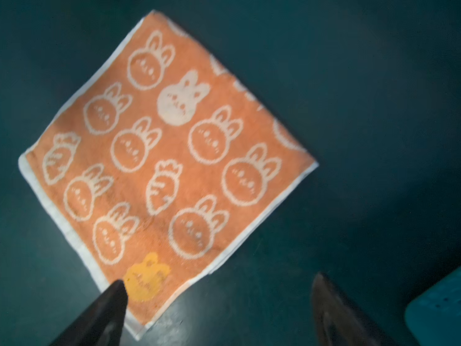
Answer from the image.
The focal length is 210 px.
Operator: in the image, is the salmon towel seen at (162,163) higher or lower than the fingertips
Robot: Higher
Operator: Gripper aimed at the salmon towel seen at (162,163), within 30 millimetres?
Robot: No
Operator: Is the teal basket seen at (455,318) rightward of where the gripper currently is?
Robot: Yes
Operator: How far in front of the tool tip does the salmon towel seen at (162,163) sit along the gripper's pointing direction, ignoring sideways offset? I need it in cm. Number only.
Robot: 16
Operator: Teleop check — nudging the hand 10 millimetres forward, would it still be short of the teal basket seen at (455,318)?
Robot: Yes
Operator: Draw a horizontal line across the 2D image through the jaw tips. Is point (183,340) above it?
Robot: No
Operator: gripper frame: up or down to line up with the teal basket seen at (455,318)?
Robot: down
